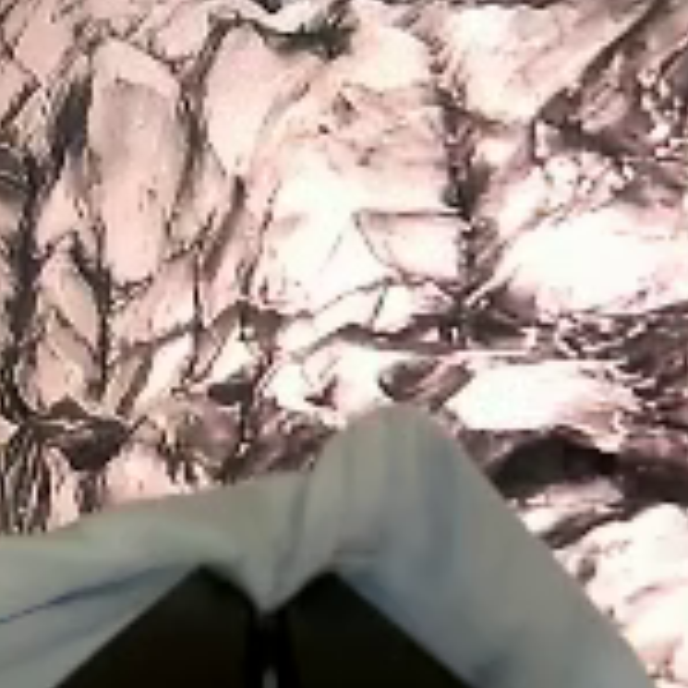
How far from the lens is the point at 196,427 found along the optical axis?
0.238 m

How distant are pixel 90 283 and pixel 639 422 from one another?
0.416ft

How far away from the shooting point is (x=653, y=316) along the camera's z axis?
0.710 feet

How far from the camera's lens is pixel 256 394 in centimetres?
23.5

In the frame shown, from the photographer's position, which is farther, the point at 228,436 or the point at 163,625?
the point at 228,436

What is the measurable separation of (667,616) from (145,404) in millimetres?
120

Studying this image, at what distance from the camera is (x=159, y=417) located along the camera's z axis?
24.1cm

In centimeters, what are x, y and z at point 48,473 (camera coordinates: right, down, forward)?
(-7.1, 3.1, 24.7)

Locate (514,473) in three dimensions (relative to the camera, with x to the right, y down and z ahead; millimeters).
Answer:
(35, 27, 220)

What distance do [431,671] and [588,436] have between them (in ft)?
0.370

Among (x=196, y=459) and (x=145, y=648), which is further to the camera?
(x=196, y=459)

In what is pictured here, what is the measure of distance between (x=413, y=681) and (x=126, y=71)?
185 millimetres

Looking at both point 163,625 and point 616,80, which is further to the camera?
point 616,80

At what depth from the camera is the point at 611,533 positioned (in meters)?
0.215

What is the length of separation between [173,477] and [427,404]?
6.0 centimetres

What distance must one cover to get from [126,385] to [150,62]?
0.252 ft

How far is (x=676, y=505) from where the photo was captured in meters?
0.213

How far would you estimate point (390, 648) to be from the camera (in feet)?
0.386

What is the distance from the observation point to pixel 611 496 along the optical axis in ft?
0.708

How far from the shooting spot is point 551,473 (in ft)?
0.718

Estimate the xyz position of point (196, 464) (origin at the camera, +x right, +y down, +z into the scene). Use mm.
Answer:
(-33, 27, 237)
